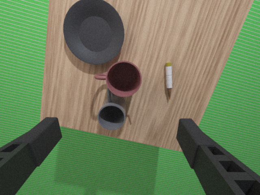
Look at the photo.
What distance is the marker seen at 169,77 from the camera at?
About 38.2cm.
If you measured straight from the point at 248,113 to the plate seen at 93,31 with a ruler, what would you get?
About 142.5cm.
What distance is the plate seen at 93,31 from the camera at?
About 35.4cm.
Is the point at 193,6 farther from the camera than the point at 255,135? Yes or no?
No.
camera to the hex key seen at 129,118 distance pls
About 42.9cm.
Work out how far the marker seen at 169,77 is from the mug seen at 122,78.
About 14.4cm.
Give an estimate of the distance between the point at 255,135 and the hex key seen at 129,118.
About 142.7cm.
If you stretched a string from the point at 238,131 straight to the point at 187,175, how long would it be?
About 64.3cm.
